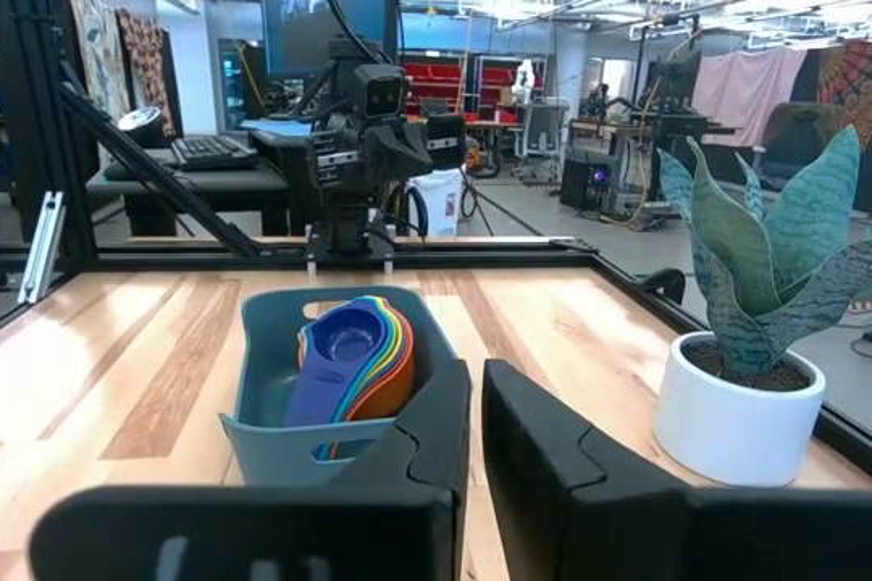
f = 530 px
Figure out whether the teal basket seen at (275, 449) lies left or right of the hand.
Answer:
left
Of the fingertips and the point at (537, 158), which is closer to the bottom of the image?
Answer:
the fingertips
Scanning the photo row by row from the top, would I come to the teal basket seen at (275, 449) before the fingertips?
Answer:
no
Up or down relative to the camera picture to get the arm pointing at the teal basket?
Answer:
down
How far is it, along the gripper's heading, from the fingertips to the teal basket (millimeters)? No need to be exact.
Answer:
~116 millimeters
